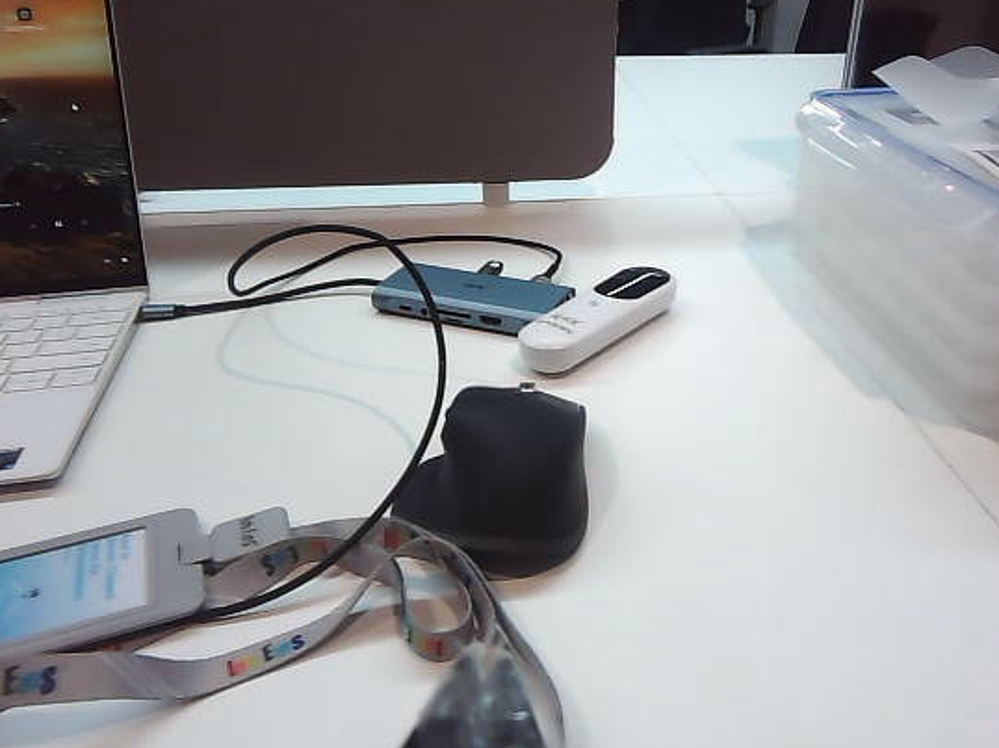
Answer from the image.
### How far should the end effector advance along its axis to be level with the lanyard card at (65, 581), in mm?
about 162 mm

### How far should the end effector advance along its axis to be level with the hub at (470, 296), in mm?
about 408 mm

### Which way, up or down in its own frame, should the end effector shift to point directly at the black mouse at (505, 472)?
down

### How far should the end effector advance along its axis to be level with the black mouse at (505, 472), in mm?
about 199 mm

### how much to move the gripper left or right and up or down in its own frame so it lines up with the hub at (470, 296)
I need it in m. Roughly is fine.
0.06 m left and 0.17 m down

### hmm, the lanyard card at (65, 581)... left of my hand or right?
left

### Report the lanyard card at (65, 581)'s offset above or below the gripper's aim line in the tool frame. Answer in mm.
163 mm down

